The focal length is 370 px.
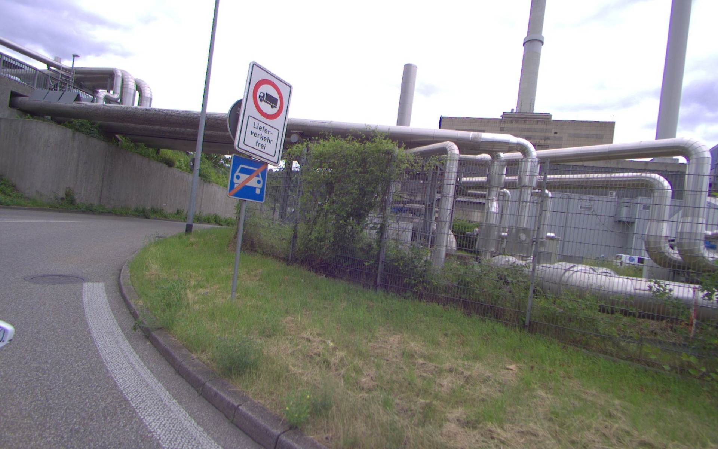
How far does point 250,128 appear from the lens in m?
5.37

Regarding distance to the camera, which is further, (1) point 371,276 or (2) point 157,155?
(2) point 157,155

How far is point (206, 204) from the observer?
33087 mm

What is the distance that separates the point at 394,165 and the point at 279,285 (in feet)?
9.57

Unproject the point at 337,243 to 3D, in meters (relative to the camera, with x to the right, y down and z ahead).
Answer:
(-0.48, 0.18, 7.56)

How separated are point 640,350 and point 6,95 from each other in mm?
29294

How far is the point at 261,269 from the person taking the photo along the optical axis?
25.1 ft

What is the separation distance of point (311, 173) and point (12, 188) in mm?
20164

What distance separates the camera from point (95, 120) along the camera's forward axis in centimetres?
2105

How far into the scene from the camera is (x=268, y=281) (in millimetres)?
6795

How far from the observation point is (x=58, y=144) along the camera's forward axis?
19.6 m

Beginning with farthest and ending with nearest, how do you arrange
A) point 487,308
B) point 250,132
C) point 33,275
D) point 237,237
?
point 237,237, point 33,275, point 487,308, point 250,132

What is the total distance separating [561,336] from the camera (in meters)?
5.51

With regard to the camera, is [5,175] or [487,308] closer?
[487,308]

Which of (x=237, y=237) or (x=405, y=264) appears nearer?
(x=405, y=264)

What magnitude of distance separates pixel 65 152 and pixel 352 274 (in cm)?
2089

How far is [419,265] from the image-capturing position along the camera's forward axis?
6.50m

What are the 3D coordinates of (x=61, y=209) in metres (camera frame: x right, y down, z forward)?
(-15.15, -1.22, 18.72)

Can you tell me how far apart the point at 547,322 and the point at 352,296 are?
3.11m

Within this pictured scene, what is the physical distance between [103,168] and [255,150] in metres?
22.1

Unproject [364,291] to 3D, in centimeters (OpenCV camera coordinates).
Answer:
(8, 100, 673)

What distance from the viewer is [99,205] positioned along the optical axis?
72.7ft

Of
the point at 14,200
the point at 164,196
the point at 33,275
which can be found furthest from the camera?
the point at 164,196
